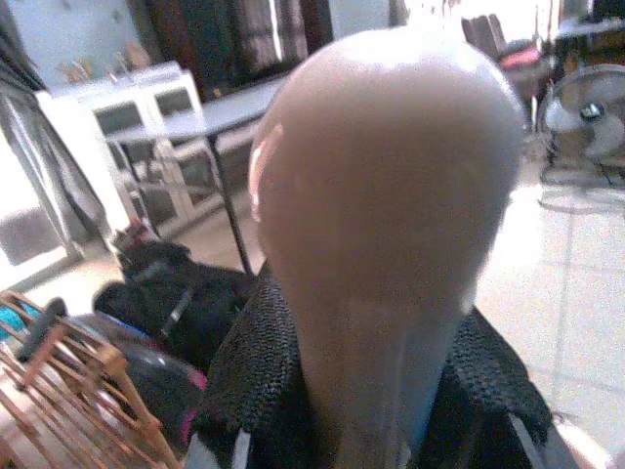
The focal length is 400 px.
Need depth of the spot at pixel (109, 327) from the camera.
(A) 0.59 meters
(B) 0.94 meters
B
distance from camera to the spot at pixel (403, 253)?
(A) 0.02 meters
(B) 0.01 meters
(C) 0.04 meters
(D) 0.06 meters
D
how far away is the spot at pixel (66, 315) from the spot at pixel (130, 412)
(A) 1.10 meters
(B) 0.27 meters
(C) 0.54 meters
B
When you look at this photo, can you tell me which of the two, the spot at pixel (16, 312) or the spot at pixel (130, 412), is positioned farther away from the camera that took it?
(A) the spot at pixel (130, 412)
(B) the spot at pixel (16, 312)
B
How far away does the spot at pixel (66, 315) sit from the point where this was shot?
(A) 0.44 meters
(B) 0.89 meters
B
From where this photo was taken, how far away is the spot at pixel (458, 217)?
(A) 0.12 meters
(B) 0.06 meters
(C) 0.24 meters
B
